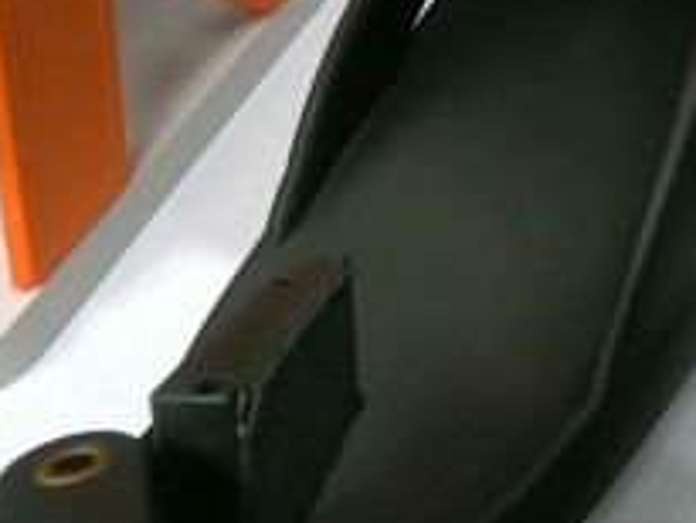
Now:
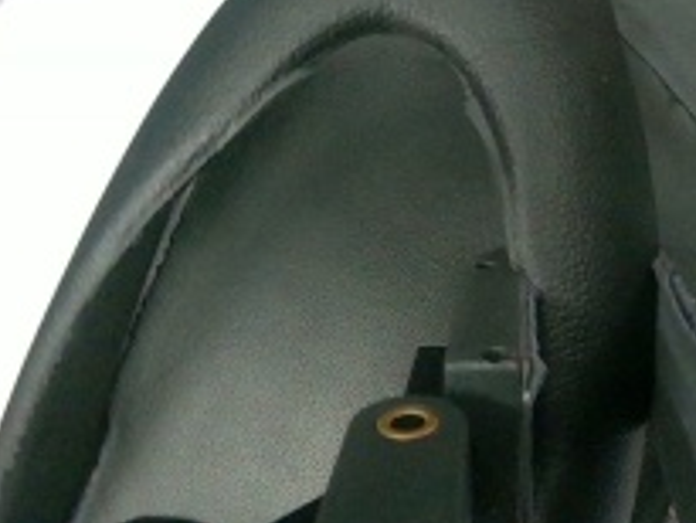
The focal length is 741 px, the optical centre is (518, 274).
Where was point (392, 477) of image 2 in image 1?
on the gripper
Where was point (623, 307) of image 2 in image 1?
moved
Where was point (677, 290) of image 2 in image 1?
on the gripper
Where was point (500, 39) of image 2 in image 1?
out of view
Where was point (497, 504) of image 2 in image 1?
on the gripper
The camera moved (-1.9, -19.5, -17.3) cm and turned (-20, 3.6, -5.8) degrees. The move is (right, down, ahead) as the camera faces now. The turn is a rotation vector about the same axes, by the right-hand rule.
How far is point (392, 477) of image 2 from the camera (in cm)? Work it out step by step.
Same point in image 1: it moves with the camera, so can't triangulate
Depth ≈ 6.4 cm
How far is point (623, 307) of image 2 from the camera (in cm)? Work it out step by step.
Same point in image 1: it moved, so can't triangulate
Depth ≈ 10.2 cm
